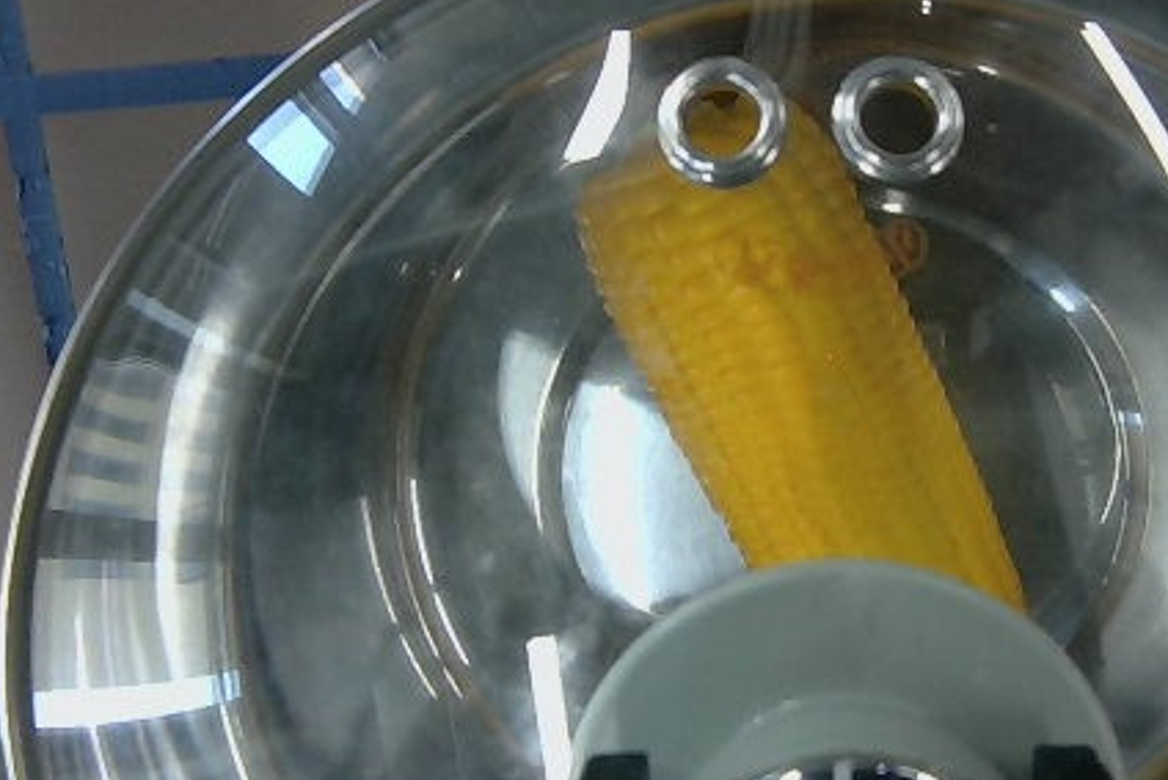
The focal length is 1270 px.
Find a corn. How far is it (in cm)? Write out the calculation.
Location: (756, 307)
Endpoints: (681, 447), (917, 342)
Apparent size = √((917 − 681)² + (447 − 342)²) = 258 px
Physical size ≈ 4.7 cm
Depth = focal length × physical size ÷ apparent size = 1270 × 4.7 ÷ 258 = 23.1 cm
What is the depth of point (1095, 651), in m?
0.28
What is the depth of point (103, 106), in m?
0.32
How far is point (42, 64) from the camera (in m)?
0.32
